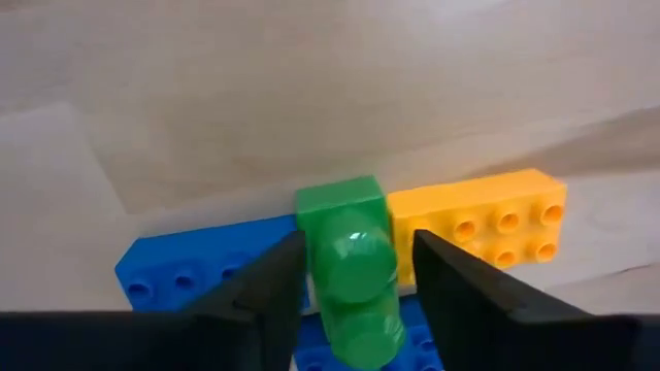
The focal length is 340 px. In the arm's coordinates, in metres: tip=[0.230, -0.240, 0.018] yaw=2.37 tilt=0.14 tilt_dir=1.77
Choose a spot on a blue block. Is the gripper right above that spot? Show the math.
Blue block: pixel (197, 270)
Spot straight below the gripper: (363, 246)
Gap right in the image ≈ -0.054 m
Gap up in the image ≈ -0.006 m
Image right, in the arm's axes = (cos(yaw), sin(yaw)) = (cos(2.37), sin(2.37)) = (-0.717, 0.697)
Image up, in the arm's axes = (-sin(yaw), cos(yaw)) = (-0.697, -0.717)
Move = gap right · image right + gap up · image up = -0.054 · (-0.717, 0.697) + (-0.006) · (-0.697, -0.717) = (0.043, -0.033) m
Target = tip + move = (0.230, -0.240) + (0.043, -0.033) = (0.273, -0.273) m
Length of the move = √(0.043² + (-0.033)²) = 0.054 m
Lined up (within 0.02 m)? 0.054 ≥ 0.02, so no
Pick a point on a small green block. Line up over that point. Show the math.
Small green block: pixel (351, 270)
Spot straight below the gripper: (363, 246)
Gap right in the image ≈ -0.006 m
Gap up in the image ≈ 0.002 m
Image right, in the arm's axes = (cos(yaw), sin(yaw)) = (cos(2.37), sin(2.37)) = (-0.717, 0.697)
Image up, in the arm's axes = (-sin(yaw), cos(yaw)) = (-0.697, -0.717)
Move = gap right · image right + gap up · image up = -0.006 · (-0.717, 0.697) + 0.002 · (-0.697, -0.717) = (0.003, -0.006) m
Target = tip + move = (0.230, -0.240) + (0.003, -0.006) = (0.233, -0.246) m
Length of the move = √(0.003² + (-0.006)²) = 0.007 m
Lined up already (within 0.02 m)? 0.007 < 0.02, so yes
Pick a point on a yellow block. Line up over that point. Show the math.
Yellow block: pixel (485, 221)
Spot straight below the gripper: (363, 246)
Gap right in the image ≈ 0.044 m
Gap up in the image ≈ 0.005 m
Image right, in the arm's axes = (cos(yaw), sin(yaw)) = (cos(2.37), sin(2.37)) = (-0.717, 0.697)
Image up, in the arm's axes = (-sin(yaw), cos(yaw)) = (-0.697, -0.717)
Move = gap right · image right + gap up · image up = 0.044 · (-0.717, 0.697) + 0.005 · (-0.697, -0.717) = (-0.035, 0.027) m
Target = tip + move = (0.230, -0.240) + (-0.035, 0.027) = (0.195, -0.213) m
Length of the move = √((-0.035)² + 0.027²) = 0.044 m
Lined up already (within 0.02 m)? 0.044 ≥ 0.02, so no
